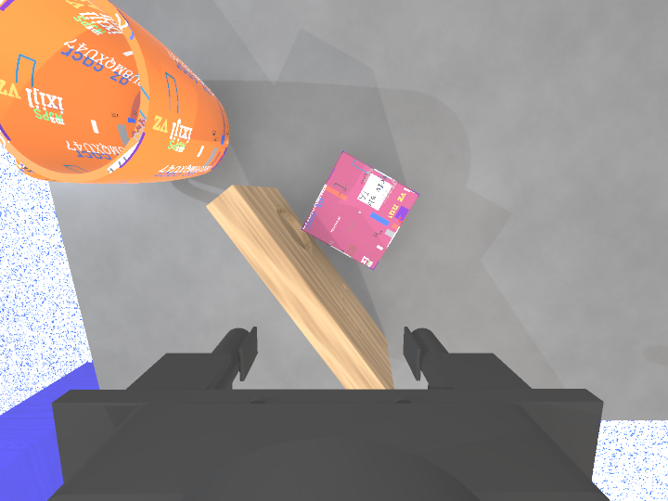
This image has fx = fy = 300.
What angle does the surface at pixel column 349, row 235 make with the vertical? 90 degrees
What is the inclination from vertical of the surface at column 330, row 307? 1 degree
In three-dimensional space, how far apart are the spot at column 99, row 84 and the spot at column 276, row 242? 18.3 cm
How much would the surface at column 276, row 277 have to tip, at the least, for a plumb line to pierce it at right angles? 0 degrees
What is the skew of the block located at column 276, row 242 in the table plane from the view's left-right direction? 54 degrees
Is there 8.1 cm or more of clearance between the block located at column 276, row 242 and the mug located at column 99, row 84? No
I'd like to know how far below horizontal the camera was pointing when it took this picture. 78 degrees
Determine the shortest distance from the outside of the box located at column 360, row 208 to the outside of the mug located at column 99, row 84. 9.1 cm
